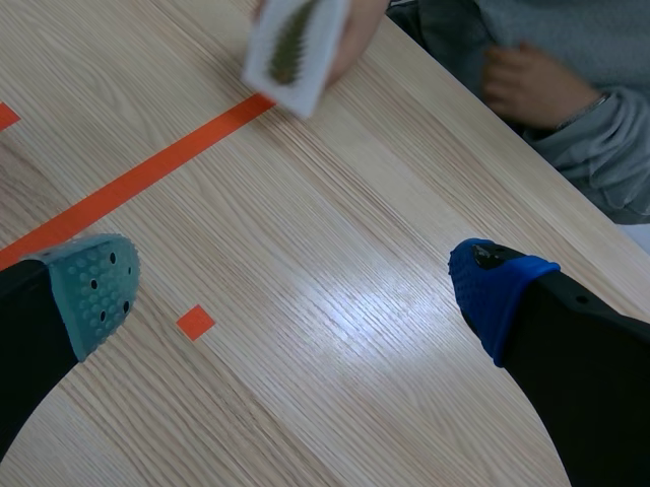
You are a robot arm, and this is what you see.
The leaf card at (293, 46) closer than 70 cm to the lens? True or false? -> True.
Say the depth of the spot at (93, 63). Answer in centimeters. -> Its depth is about 34.5 cm.
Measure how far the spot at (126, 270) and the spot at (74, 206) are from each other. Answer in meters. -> roughly 0.237 m
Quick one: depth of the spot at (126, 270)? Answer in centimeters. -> 10.6 cm, roughly.
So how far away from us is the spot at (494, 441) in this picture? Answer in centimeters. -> Its depth is about 31.8 cm.
